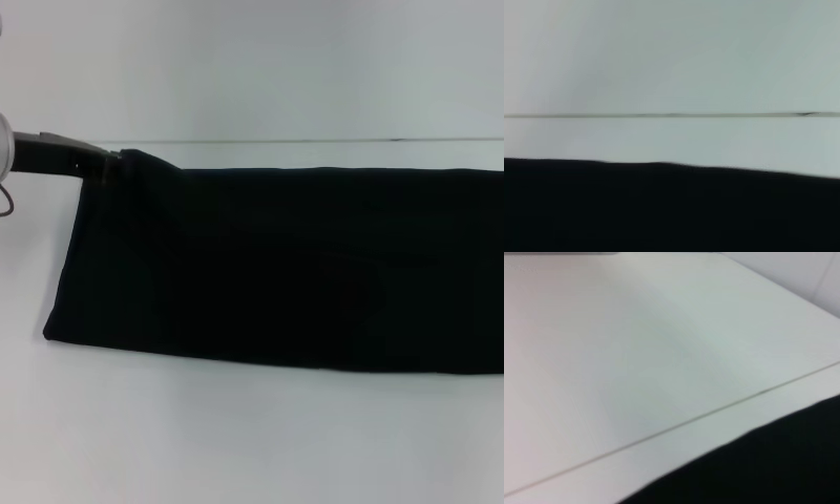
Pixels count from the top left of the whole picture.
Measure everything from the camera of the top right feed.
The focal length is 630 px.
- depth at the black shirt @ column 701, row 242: 385 millimetres
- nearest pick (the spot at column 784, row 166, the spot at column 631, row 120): The spot at column 784, row 166
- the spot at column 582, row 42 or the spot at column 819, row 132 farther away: The spot at column 582, row 42
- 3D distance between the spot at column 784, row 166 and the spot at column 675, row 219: 77 millimetres
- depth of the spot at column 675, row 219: 409 millimetres
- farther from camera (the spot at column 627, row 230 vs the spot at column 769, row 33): The spot at column 769, row 33
